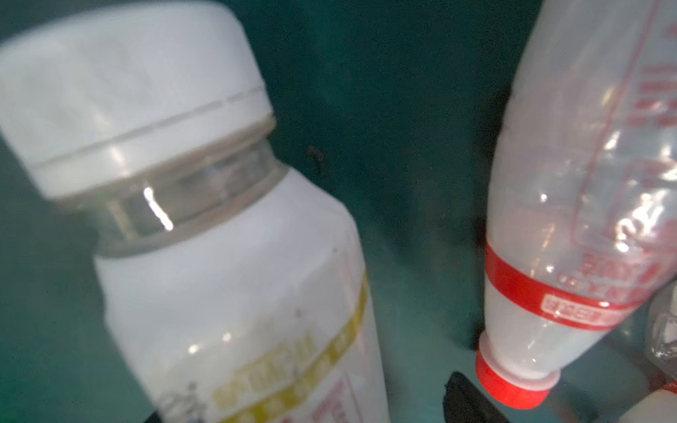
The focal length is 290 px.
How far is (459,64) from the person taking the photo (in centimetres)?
9.6

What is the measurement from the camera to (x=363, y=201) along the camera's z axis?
0.342 feet

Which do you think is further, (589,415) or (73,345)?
(589,415)

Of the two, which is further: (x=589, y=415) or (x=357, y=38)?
(x=589, y=415)

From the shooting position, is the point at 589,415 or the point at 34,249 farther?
the point at 589,415

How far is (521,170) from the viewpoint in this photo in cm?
8.0

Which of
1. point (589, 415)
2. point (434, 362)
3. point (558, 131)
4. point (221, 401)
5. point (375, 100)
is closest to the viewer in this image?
point (221, 401)

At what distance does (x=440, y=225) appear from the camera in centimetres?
11.8

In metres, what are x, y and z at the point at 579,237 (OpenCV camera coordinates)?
(0.061, 0.006, 0.075)

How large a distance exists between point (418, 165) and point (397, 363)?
0.09 meters

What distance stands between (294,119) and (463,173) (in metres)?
0.07

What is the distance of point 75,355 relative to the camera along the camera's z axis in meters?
0.10

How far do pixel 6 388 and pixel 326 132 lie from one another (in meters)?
0.14

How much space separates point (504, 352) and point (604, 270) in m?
0.05

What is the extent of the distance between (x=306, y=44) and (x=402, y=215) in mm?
64

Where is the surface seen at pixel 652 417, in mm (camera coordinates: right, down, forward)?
(215, 131, 203)

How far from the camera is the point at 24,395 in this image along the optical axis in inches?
3.73

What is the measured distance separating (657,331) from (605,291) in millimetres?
155

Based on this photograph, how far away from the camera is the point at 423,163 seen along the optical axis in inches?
4.15

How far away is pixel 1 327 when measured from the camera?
0.09 m

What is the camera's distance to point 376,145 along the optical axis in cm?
9.8

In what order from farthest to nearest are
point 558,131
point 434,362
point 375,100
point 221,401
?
point 434,362 → point 375,100 → point 558,131 → point 221,401

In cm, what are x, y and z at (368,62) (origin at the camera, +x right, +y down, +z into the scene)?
(0.9, -4.2, 8.8)
